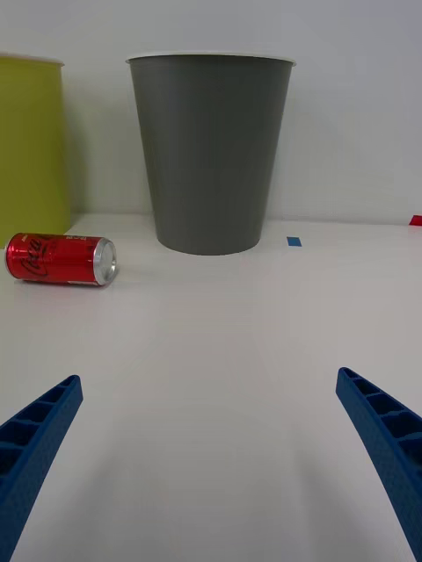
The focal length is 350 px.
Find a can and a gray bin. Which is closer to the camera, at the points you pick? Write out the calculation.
Can: at (61, 260), depth ≈ 35.6 cm
Gray bin: at (212, 154), depth ≈ 39.8 cm
Compare the depths: 35.6 < 39.8
Closer: can
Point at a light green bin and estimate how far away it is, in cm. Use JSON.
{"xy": [31, 149], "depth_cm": 43.6}
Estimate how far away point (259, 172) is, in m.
0.435
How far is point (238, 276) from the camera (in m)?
0.415
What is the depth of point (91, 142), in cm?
57.3
